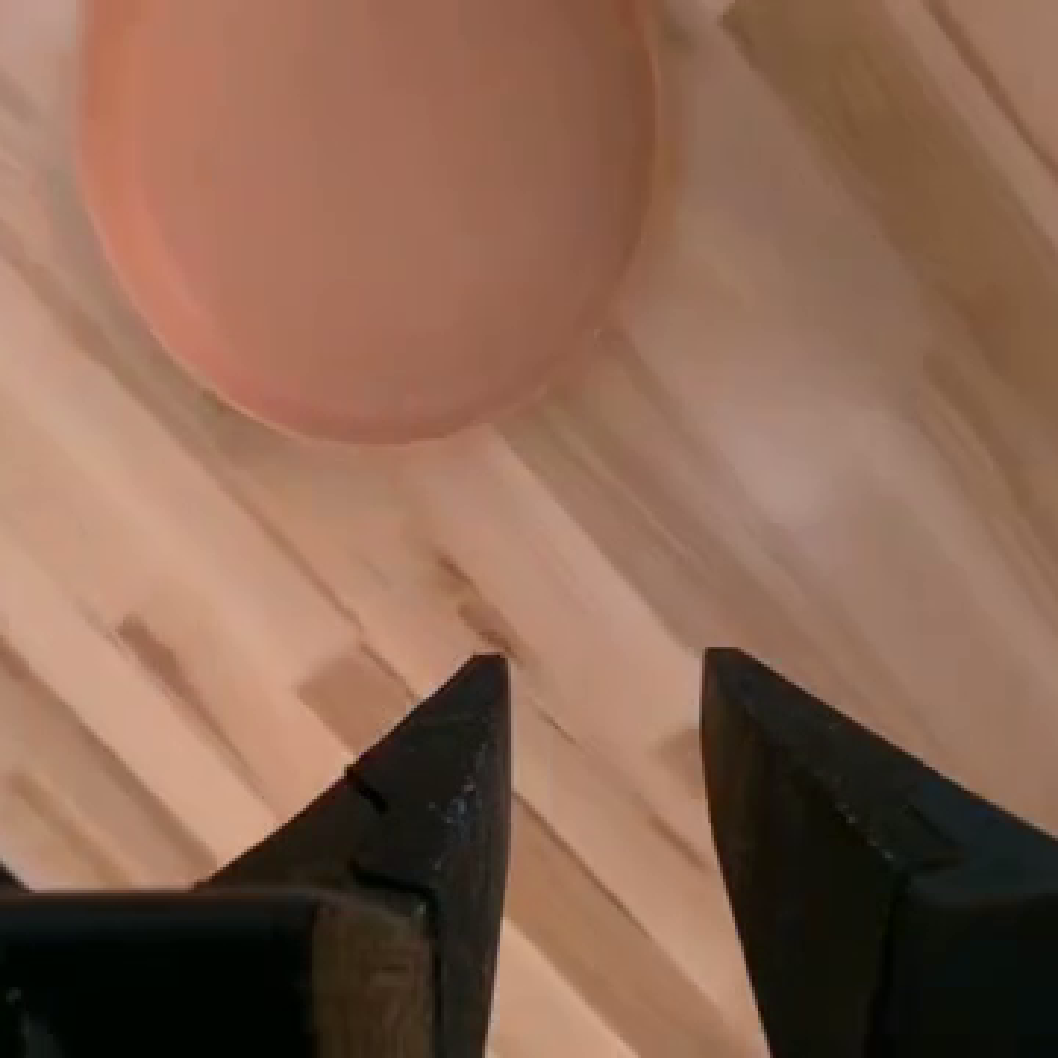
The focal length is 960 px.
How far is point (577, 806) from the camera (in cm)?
36.9
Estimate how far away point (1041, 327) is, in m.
0.28
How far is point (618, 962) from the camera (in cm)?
38.8
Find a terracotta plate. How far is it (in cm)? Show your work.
Location: (371, 160)
Edges: (95, 220), (645, 220)
Size in the image = 645 - 95 = 550 px
True size ≈ 18.3 cm
Distance from the camera = focal length × true size / size in the image = 960 × 18.3 / 550 = 31.9 cm
